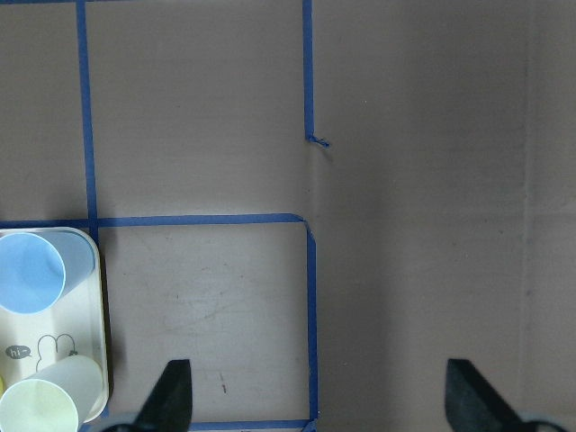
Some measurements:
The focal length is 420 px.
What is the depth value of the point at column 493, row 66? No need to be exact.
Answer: 0.45 m
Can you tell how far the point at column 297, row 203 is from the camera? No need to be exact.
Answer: 0.46 m
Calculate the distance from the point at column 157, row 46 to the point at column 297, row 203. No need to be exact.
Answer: 0.23 m
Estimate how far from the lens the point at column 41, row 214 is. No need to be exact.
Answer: 0.46 m
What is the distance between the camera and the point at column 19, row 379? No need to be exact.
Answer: 0.48 m
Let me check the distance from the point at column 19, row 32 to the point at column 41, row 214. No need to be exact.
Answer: 0.20 m
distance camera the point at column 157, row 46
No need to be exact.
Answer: 0.44 m
